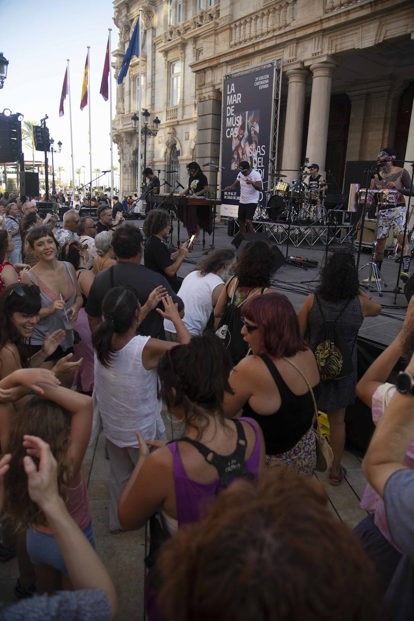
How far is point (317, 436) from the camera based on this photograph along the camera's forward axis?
7.09 feet

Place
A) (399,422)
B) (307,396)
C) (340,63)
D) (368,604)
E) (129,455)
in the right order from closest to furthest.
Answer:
(368,604), (399,422), (307,396), (129,455), (340,63)

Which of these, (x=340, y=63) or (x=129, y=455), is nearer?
(x=129, y=455)

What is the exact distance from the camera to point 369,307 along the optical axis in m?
2.97

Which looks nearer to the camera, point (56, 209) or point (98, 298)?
point (98, 298)

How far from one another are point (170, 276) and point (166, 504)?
2.95 meters

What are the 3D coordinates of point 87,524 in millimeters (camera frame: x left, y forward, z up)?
(519, 1728, -932)

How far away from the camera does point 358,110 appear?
1462 cm

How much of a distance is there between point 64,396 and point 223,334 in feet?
5.56

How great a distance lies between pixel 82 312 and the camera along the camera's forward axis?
12.8 ft

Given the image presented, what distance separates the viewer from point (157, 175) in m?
24.3

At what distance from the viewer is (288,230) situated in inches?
346

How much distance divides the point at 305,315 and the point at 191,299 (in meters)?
1.14

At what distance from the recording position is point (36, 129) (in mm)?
15320

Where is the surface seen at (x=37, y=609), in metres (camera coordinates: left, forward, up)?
(0.37, 0.86, -0.65)

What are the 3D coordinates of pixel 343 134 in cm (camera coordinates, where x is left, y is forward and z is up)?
(-557, 1616, 717)

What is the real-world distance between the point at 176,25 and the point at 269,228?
17292mm

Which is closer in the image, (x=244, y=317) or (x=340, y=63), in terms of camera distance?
(x=244, y=317)

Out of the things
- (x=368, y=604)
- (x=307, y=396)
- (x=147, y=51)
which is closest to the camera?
(x=368, y=604)

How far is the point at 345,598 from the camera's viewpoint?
665mm

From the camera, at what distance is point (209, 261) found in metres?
3.72

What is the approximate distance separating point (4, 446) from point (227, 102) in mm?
16184

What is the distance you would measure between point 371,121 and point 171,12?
1609 centimetres
